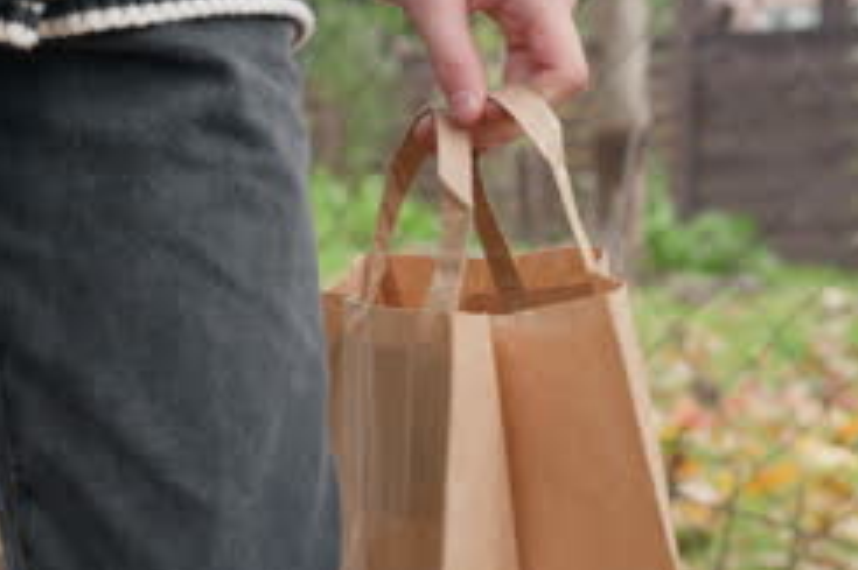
**Question:** Set the gripper width for the paper bag handle located at (471, 201): how wide is it in meters? Answer in JSON.
**Answer:** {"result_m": 0.102}

**Question:** how far away is the paper bag handle located at (471, 201) from the camera in this shot
Measure in meters. Answer in JSON.
**Answer:** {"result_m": 1.092}

